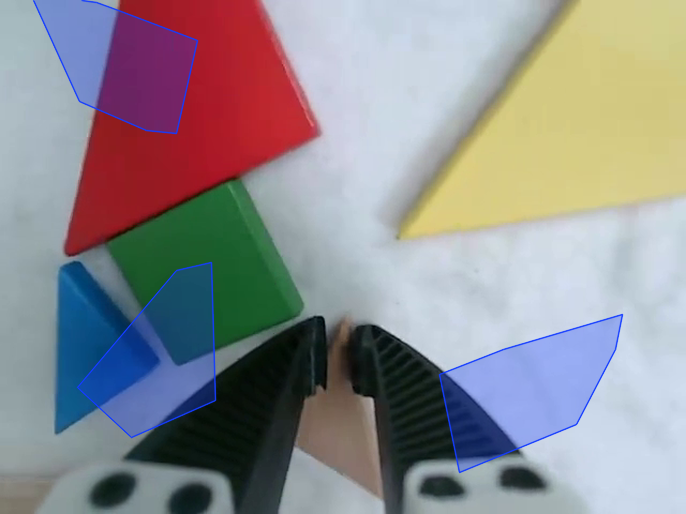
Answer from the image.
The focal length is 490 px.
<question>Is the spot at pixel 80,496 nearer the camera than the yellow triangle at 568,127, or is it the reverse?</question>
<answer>The spot at pixel 80,496 is the nearer one.</answer>
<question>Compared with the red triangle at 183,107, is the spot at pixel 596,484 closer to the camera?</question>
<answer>no</answer>
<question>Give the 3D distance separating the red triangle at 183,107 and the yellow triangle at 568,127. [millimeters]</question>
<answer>Around 84 mm.</answer>
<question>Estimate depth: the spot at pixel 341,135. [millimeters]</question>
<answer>I'd say 115 mm.</answer>
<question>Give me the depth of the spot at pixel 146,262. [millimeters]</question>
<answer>I'd estimate 120 mm.</answer>
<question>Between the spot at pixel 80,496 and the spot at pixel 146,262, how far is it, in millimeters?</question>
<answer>Estimated: 61 mm.</answer>
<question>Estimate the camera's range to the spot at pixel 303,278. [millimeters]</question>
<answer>Around 126 mm.</answer>
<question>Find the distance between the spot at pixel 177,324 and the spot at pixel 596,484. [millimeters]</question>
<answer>About 121 mm apart.</answer>
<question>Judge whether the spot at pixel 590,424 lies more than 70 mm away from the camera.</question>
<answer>yes</answer>
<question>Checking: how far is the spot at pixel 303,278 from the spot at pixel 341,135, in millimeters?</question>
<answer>I'd say 38 mm.</answer>
